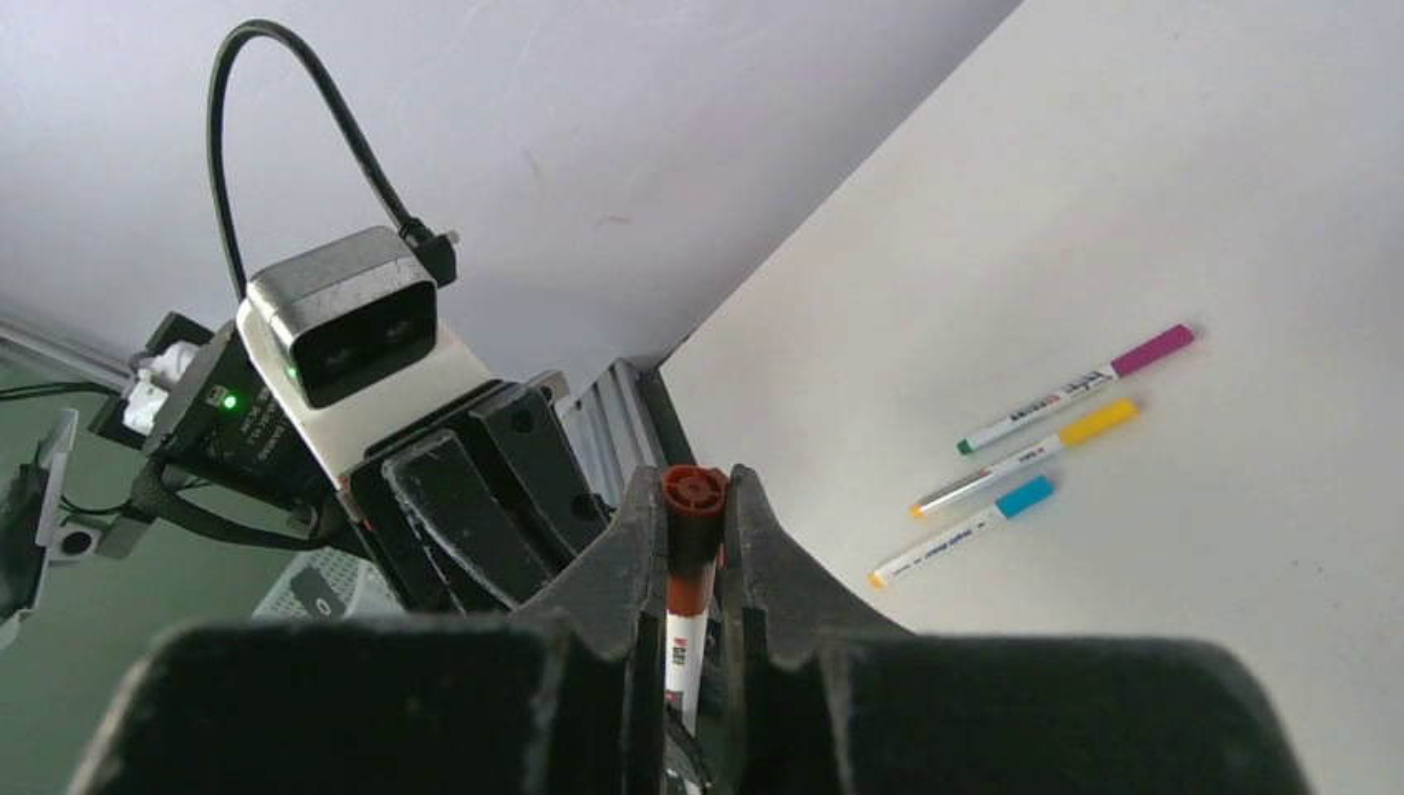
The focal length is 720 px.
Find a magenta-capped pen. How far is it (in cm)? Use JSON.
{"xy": [1178, 338], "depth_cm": 39.1}
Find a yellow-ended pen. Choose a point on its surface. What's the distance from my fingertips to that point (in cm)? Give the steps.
Where the fingertips would meet: pixel (700, 479), depth ≈ 14.9 cm
Yellow-ended pen: pixel (1113, 413), depth ≈ 39.6 cm
Ahead = object depth - fingertip depth = 39.6 - 14.9 = 24.7 cm
Right of the fingertips ≈ 22.8 cm
Down from the fingertips ≈ -0.8 cm
Straight-line distance = √(ahead² + right² + down²) = √(24.7² + 22.8² + (-0.8)²) = 33.6 cm
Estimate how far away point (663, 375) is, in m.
0.749
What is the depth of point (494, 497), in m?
0.213
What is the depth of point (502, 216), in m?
0.697
